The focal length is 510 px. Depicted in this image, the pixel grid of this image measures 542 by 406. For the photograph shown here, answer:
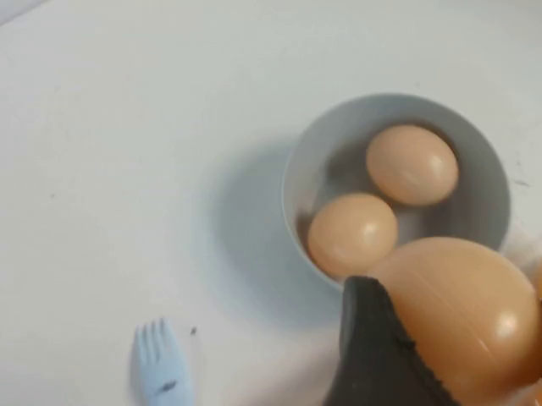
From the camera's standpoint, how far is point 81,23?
1.406 ft

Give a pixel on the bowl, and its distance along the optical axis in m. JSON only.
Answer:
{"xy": [305, 169], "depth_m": 0.319}

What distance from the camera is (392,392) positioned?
0.070m

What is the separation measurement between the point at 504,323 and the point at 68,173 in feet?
1.085

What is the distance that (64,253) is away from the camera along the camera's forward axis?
0.347 meters

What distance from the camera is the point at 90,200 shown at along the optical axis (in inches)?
14.24

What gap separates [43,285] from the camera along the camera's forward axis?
0.339m

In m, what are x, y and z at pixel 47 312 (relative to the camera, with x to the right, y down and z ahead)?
(-0.144, 0.067, 0.332)

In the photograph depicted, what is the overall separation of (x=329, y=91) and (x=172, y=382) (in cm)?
22.7

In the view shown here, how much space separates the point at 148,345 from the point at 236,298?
0.060 meters

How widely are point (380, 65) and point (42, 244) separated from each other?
272 mm

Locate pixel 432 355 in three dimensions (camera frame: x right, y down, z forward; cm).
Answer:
(3.4, 3.2, 11.1)

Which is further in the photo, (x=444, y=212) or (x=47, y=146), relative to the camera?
(x=47, y=146)

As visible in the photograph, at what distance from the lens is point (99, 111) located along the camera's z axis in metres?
0.392

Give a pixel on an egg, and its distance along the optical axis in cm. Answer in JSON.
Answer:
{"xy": [464, 315], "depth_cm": 11.1}

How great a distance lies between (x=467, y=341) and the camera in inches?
4.30

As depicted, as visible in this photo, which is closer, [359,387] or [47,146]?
[359,387]

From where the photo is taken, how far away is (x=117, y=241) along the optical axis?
347 millimetres

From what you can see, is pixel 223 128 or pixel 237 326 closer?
pixel 237 326
